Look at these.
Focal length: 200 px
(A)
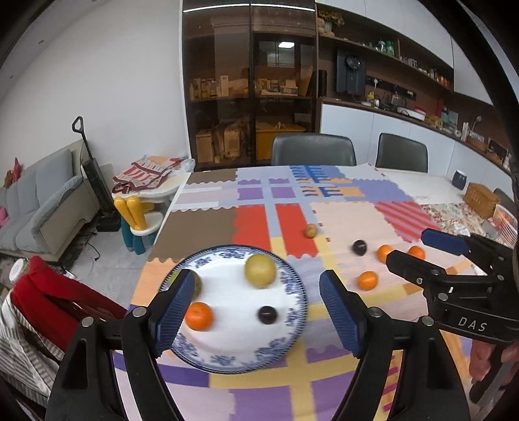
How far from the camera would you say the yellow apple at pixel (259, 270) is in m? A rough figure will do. roughly 0.27 m
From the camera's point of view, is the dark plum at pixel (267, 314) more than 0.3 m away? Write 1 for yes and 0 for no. 0
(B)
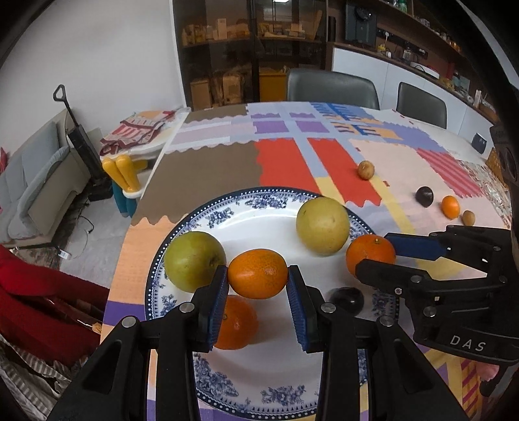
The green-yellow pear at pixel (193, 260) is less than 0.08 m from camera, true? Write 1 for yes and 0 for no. 0
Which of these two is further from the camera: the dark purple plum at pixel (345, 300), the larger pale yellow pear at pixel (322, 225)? the larger pale yellow pear
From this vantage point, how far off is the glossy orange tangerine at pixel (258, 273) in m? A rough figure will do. roughly 0.10 m
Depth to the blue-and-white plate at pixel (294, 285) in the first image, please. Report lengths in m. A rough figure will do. roughly 0.28 m
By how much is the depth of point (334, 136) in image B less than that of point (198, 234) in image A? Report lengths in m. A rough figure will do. 0.05 m
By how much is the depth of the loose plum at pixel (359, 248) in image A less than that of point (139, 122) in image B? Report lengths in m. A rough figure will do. 0.72 m
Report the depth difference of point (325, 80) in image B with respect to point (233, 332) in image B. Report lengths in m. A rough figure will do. roughly 0.40 m
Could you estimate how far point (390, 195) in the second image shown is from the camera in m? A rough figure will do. roughly 0.23 m
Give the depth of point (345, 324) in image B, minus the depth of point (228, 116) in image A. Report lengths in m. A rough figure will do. -1.20 m
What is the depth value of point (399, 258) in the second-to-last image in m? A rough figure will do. roughly 0.12 m
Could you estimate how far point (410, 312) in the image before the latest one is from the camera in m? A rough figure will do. roughly 0.23 m
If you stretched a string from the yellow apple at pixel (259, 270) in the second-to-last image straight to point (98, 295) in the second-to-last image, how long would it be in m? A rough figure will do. roughly 0.38 m
